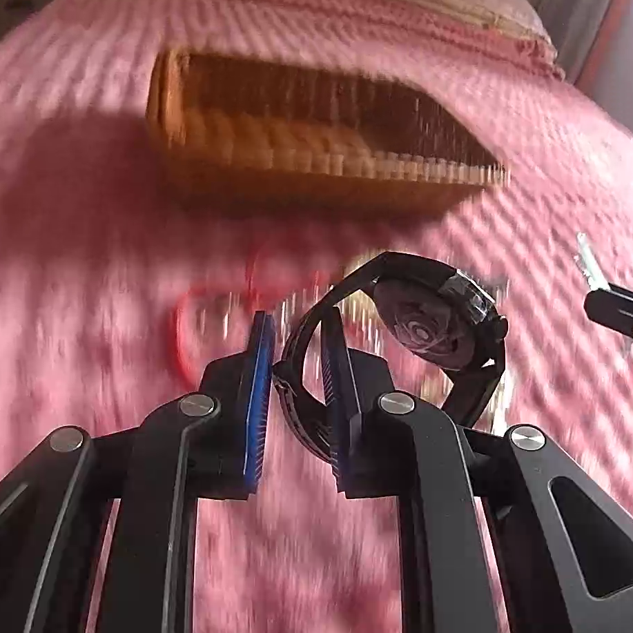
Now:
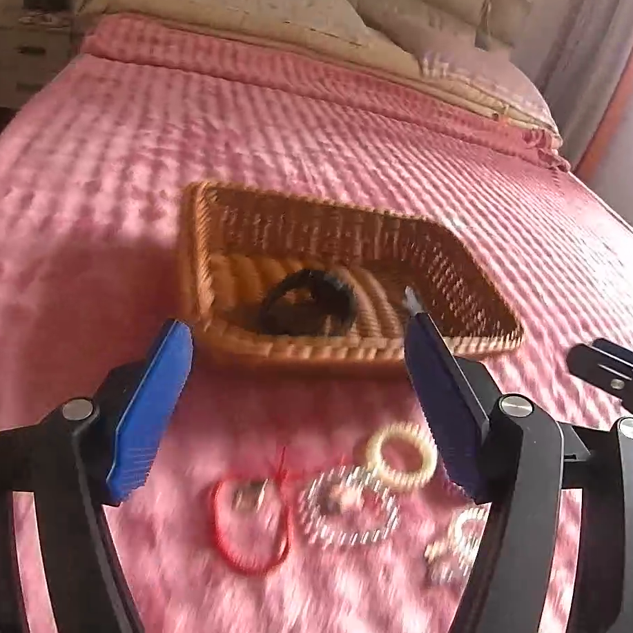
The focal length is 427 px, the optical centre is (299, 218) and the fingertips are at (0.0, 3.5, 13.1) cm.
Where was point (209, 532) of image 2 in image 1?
[170, 353]
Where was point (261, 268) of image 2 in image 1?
[236, 122]
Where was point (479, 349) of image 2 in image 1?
[458, 179]
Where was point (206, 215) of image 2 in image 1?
[178, 72]
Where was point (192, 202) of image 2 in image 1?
[164, 63]
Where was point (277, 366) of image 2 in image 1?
[244, 187]
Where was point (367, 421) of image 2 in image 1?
[343, 252]
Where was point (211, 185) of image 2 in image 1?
[184, 52]
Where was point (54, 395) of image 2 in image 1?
[26, 234]
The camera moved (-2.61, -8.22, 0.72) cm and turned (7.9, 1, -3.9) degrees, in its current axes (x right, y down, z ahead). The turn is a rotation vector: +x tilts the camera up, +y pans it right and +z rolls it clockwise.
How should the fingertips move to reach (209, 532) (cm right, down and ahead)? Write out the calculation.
Same point in image 1: (170, 353)
Lens distortion: too large to triangulate
Depth ≈ 18.5 cm
Right of the camera ≈ -5.0 cm
Down from the camera ≈ 17.4 cm
Offset = (right, down, depth) - fingertips = (-5.0, 17.4, 18.5) - (0.0, 3.5, 13.1) = (-5.0, 13.9, 5.4) cm
Would the fingertips close on that exact spot? no
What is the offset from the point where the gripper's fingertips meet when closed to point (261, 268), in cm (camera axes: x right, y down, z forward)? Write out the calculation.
Same point in image 1: (236, 122)
Lens distortion: small
Without the rotation = (236, 122) rotated by (-7.9, -1, 3.9) degrees = (234, 178)
Disparity in y = 178 - 268 = -90 px
Pixels from centre = 178 - 218 = -40 px
Depth = (focal length × move down - pixels from centre × move ahead) / disparity = (427 × (-8.22) - (-40) × 0.72) / (-90) = (-3509.94 - (-28.8)) / (-90) = -3481.14 / (-90) = 38.7 cm
Right of the camera = (x - centre x) × depth / focal length = (261 - 299) × 38.7 / 427 = -3.4 cm
Down from the camera = (y - centre y) × depth / focal length = (268 - 218) × 38.7 / 427 = 4.5 cm
Offset = (right, down, depth) - fingertips = (-3.4, 4.5, 38.7) - (0.0, 3.5, 13.1) = (-3.4, 1.0, 25.6) cm
Would the fingertips close on that exact spot? no
